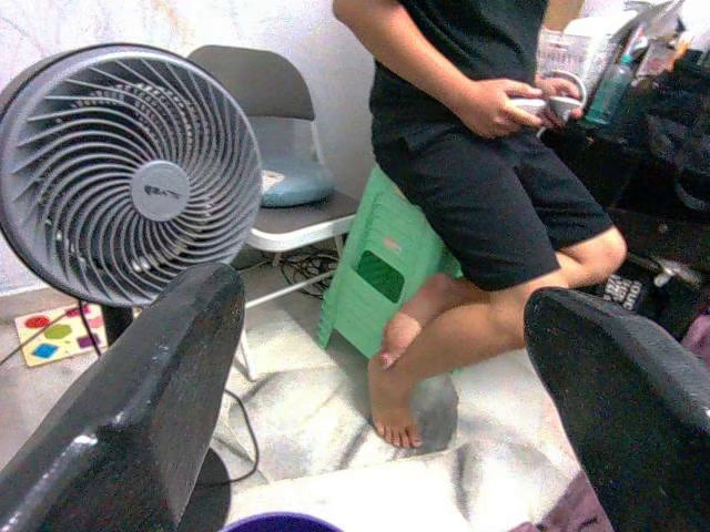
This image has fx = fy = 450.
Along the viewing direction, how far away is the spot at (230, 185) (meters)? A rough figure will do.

approx. 0.52 meters

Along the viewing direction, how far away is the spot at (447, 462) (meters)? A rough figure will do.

approx. 1.00 meters

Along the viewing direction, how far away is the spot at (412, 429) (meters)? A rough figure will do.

approx. 1.01 meters

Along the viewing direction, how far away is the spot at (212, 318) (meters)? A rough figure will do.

approx. 0.08 meters

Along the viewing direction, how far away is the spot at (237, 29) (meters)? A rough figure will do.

approx. 1.15 meters

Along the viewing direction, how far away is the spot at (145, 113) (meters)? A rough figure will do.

approx. 0.43 meters

